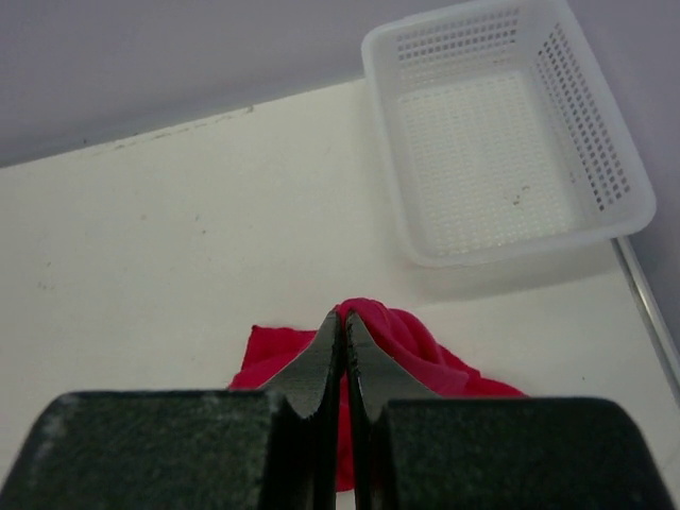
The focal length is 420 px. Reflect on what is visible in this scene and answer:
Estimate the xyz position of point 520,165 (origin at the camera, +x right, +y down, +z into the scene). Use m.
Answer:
(0.232, -0.131, 0.564)

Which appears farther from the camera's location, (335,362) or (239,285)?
(239,285)

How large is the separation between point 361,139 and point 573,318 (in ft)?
1.223

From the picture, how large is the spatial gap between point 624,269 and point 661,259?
0.147 feet

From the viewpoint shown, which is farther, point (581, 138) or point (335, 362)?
point (581, 138)

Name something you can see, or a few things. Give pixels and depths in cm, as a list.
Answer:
- basket (499, 138): 58.1 cm

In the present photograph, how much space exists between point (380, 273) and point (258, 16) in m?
0.388

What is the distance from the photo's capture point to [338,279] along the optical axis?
1.820 feet

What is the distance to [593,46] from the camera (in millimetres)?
554

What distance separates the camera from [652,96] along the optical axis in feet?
1.532

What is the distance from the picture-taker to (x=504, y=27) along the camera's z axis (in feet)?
1.841

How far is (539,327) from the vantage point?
1.627ft

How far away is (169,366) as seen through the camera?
1.811 feet

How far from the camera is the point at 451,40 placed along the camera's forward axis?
570 mm

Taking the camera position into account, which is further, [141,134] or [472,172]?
[141,134]

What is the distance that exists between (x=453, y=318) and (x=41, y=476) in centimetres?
51.1

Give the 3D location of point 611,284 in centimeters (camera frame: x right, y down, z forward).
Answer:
(31.7, 2.7, 49.9)

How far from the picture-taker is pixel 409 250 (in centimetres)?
44.6
